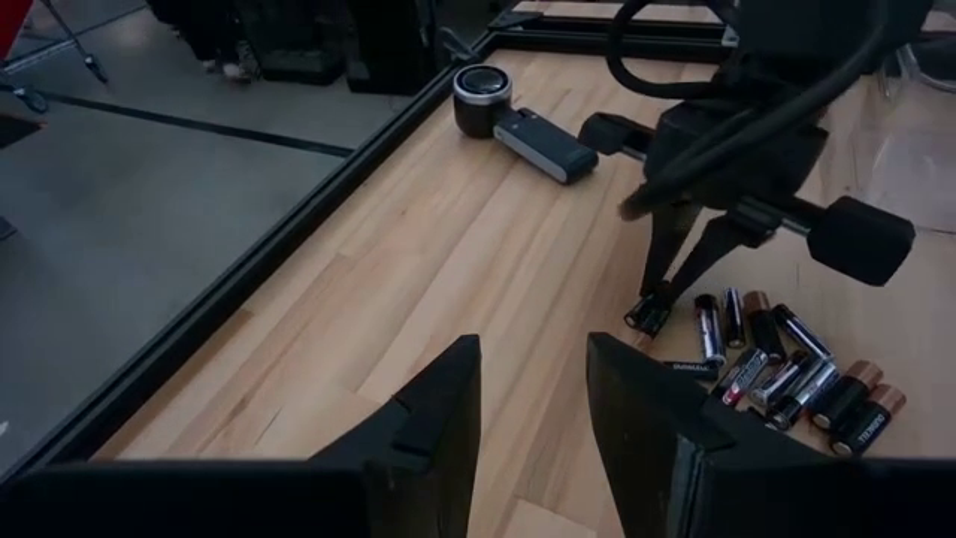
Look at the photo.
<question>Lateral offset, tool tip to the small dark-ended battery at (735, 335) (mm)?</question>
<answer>Roughly 144 mm to the right for the small dark-ended battery at (735, 335).</answer>
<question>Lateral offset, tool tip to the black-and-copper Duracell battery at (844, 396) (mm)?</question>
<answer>Roughly 183 mm to the right for the black-and-copper Duracell battery at (844, 396).</answer>
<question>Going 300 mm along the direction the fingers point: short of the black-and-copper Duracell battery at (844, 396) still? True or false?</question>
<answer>false</answer>
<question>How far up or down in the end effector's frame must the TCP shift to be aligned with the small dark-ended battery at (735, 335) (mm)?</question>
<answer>The TCP, moving up or down in the end effector's frame to center on the small dark-ended battery at (735, 335), needs to go 80 mm down.</answer>
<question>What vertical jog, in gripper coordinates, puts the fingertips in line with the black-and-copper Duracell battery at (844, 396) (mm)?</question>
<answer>The TCP, moving up or down in the gripper's frame to center on the black-and-copper Duracell battery at (844, 396), needs to go 93 mm down.</answer>
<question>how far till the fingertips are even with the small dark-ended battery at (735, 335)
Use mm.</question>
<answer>The small dark-ended battery at (735, 335): 166 mm.</answer>
